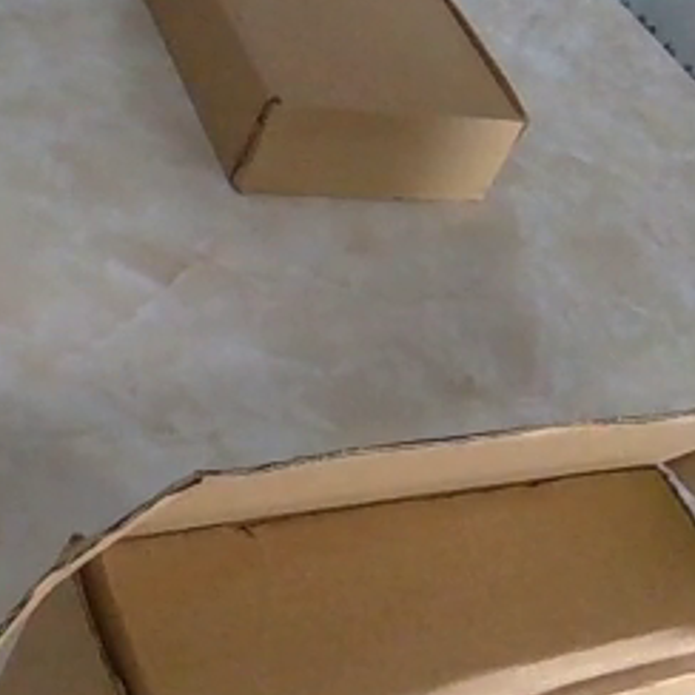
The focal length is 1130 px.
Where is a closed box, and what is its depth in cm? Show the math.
Location: (320, 38)
Edge pixels: (165, 39), (507, 79)
Span in pixels = √((507 − 165)² + (79 − 39)²) = 344 px
Actual span ≈ 17.4 cm
Depth = focal length × actual span / span in pixels = 1130 × 17.4 / 344 = 57.2 cm
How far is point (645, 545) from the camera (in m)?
0.237
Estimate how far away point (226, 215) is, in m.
0.508
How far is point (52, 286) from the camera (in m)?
0.442
